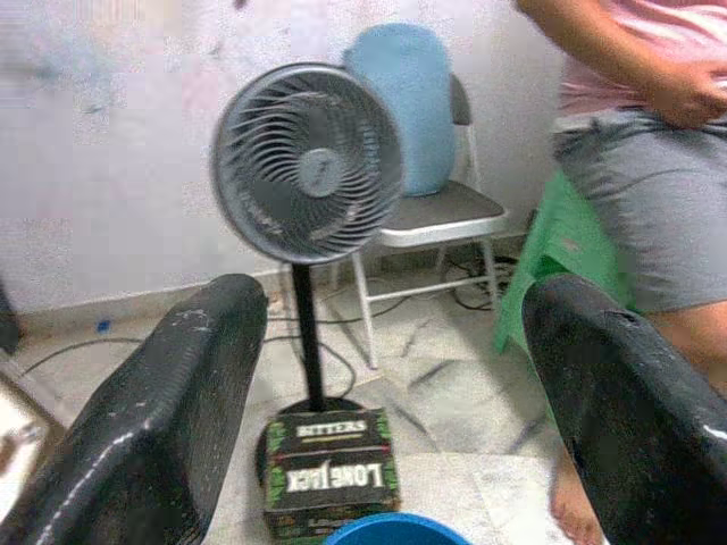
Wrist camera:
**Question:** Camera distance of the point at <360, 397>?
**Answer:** 1.116 meters.

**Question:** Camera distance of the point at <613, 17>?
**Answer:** 0.754 meters.

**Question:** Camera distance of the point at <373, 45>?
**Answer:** 1.168 meters.

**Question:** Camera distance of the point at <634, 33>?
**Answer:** 0.749 meters.

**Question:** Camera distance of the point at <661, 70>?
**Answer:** 0.702 meters.

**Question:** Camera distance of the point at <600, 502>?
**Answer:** 0.073 meters.

